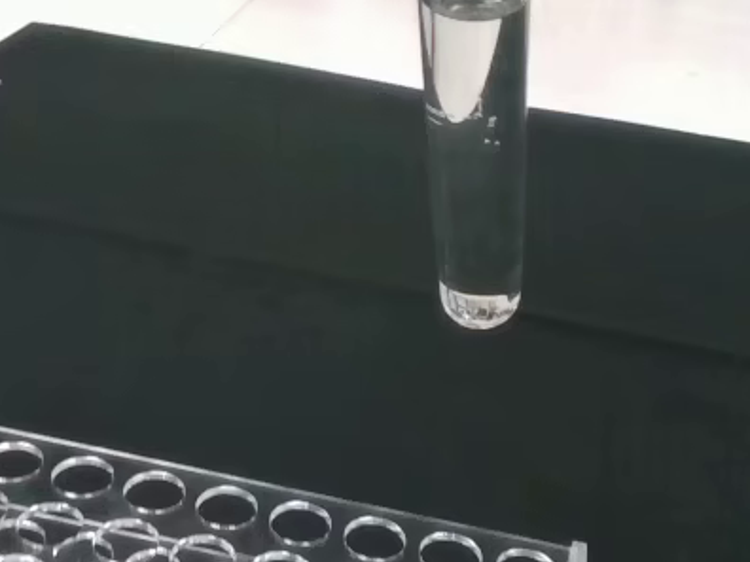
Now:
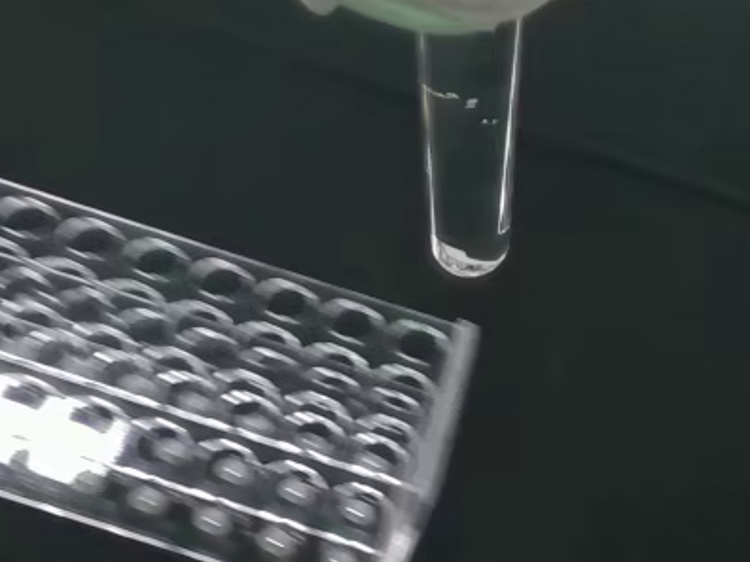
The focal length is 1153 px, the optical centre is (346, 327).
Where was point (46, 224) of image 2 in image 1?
[104, 481]
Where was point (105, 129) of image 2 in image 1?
[154, 374]
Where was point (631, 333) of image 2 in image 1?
[745, 535]
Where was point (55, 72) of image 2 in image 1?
[99, 322]
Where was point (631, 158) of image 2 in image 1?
[701, 345]
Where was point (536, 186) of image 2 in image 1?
[609, 385]
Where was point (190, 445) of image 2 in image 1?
out of view
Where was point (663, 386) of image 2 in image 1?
out of view
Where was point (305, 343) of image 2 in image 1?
out of view
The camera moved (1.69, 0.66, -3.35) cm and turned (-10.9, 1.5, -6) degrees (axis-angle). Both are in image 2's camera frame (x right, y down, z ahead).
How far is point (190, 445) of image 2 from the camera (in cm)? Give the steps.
Same point in image 1: out of view, so can't triangulate
Estimated depth: about 41.6 cm
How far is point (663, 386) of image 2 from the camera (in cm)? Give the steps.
Same point in image 1: out of view, so can't triangulate
Estimated depth: about 50.8 cm
